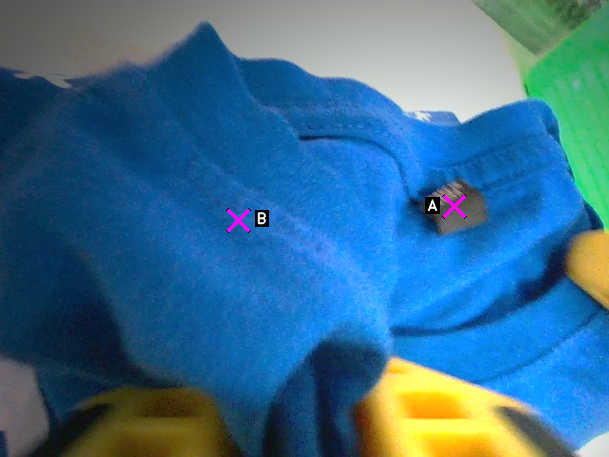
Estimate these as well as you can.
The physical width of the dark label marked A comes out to 2 centimeters.
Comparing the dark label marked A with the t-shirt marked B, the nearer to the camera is the t-shirt.
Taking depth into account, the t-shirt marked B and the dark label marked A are 8 centimeters apart.
